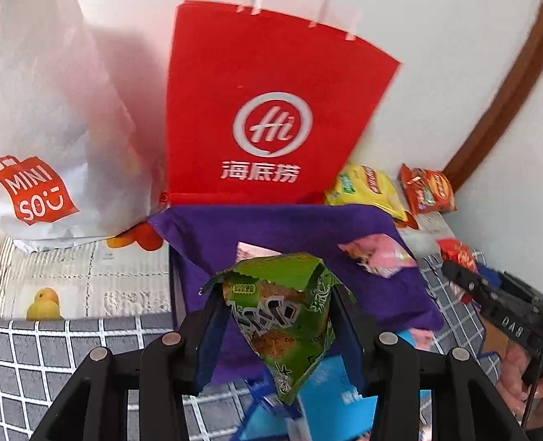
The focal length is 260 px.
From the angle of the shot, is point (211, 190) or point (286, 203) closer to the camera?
point (211, 190)

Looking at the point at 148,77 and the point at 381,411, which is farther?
the point at 148,77

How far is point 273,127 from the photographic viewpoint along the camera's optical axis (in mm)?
264

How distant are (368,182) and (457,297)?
0.926 ft

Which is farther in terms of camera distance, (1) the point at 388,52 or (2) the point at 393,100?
(2) the point at 393,100

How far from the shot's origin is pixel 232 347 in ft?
0.786

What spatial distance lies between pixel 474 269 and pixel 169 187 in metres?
0.355

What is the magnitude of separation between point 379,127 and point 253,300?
0.453 meters

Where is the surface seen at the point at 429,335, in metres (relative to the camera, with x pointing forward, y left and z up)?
(0.288, -0.227, -0.166)

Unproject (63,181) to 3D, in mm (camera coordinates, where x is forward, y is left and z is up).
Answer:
(186, 204, 39)

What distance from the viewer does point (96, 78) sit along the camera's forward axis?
6.59 inches

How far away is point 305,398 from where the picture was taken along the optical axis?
0.176 metres

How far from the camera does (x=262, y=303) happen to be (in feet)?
0.310

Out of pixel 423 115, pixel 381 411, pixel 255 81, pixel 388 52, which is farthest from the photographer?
pixel 423 115

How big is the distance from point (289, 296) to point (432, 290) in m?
0.390

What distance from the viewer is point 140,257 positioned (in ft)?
0.943

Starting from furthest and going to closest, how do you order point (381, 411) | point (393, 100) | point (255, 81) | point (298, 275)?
point (393, 100) → point (255, 81) → point (298, 275) → point (381, 411)

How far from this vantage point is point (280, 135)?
0.900 feet

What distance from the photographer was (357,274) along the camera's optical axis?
0.345 metres

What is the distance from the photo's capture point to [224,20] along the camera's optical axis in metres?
0.158

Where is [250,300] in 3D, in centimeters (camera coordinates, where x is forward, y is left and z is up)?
(9.6, 0.8, -3.1)

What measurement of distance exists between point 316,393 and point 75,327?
0.249m

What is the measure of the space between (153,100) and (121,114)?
67 millimetres
